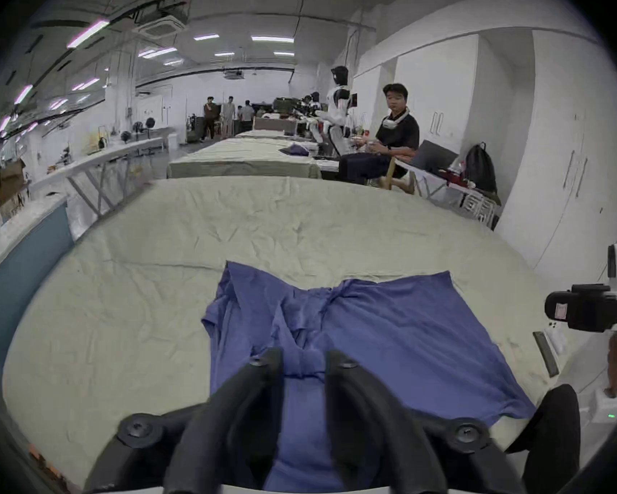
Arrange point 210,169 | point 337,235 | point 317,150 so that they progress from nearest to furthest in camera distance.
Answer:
point 337,235 → point 210,169 → point 317,150

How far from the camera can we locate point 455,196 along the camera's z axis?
1.54 m

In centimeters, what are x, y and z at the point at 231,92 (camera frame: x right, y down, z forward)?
(-252.3, -516.7, 530.6)

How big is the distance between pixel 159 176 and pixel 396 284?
3.50 m

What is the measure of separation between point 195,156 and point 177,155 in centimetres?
373.9

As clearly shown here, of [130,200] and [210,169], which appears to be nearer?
[130,200]

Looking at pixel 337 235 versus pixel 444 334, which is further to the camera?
pixel 337 235

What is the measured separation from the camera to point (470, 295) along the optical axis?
16.98 inches

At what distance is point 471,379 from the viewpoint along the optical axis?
0.755 feet

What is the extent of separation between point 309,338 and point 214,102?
770.8 centimetres

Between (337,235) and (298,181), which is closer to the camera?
(337,235)

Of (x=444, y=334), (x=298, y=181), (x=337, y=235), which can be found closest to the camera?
(x=444, y=334)

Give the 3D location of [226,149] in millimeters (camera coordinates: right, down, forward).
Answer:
(-784, -947, 1738)

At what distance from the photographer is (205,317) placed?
28.9 centimetres

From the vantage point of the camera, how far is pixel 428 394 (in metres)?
0.22

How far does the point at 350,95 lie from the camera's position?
1.83 meters

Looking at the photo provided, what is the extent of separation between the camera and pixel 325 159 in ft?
7.90

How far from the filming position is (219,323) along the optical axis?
0.29 metres

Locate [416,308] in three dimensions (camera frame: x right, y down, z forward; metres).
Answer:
(0.225, 0.125, 0.377)

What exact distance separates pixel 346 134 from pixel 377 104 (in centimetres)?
187.4

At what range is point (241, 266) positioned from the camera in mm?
373

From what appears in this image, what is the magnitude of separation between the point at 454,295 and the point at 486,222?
1.60 meters

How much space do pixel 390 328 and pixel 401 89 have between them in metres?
1.85
